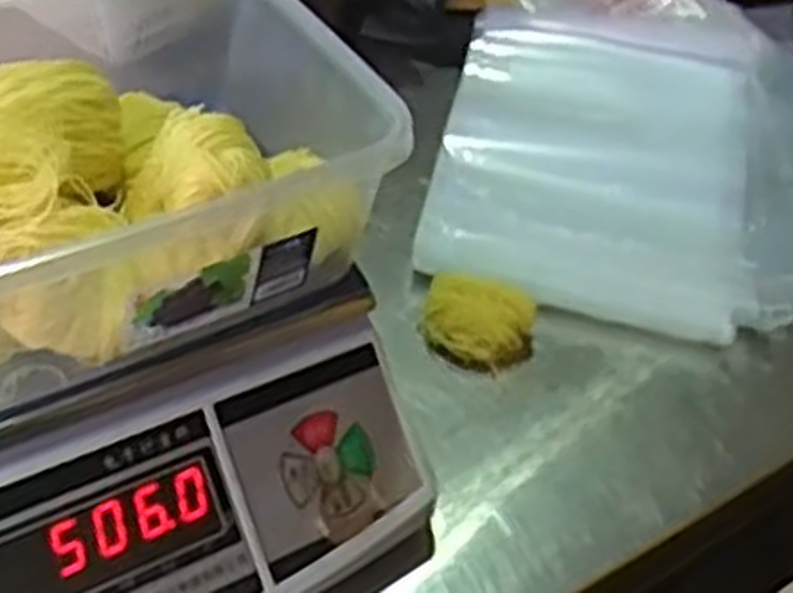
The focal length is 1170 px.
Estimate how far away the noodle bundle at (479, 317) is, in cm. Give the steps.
Endpoints: (419, 321), (535, 321)
True size ≈ 6.9 cm
Size in the image = 535 − 419 = 116 px
Depth = focal length × true size / size in the image = 1170 × 6.9 / 116 = 69.6 cm
